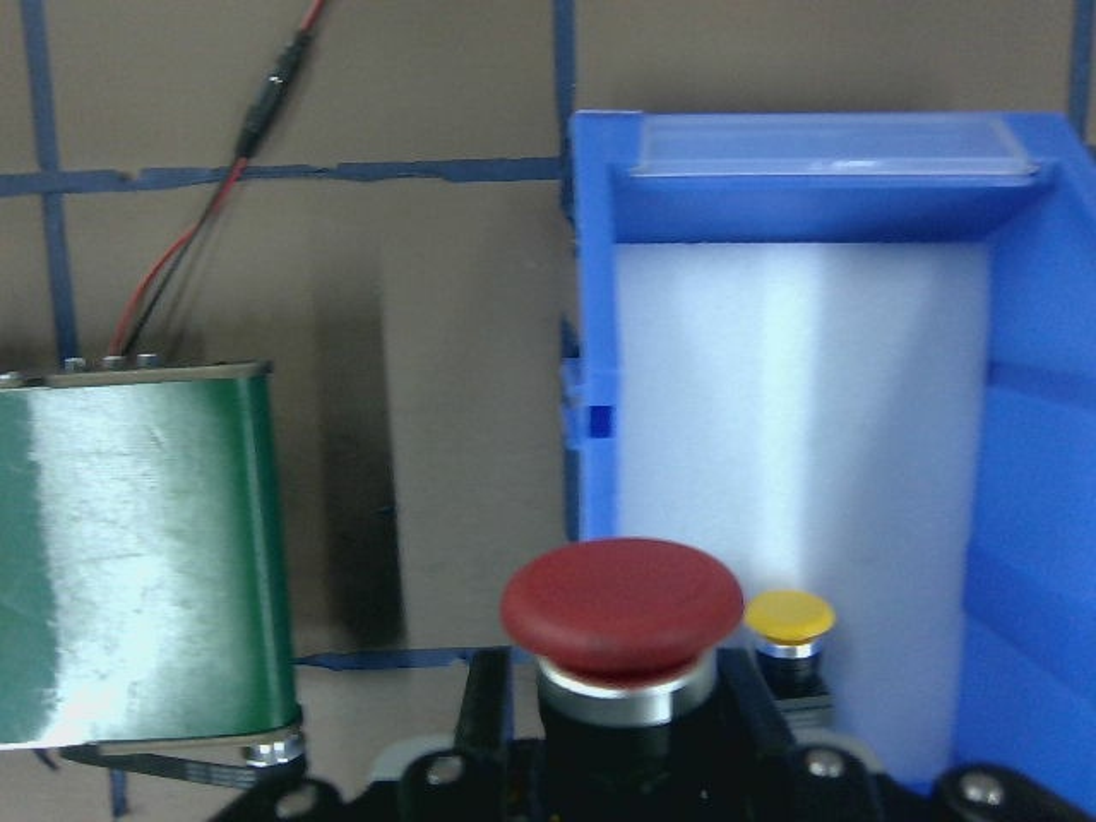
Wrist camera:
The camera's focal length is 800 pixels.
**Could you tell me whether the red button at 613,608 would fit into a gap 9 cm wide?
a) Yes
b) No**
a) Yes

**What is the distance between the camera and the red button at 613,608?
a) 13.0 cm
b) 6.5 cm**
a) 13.0 cm

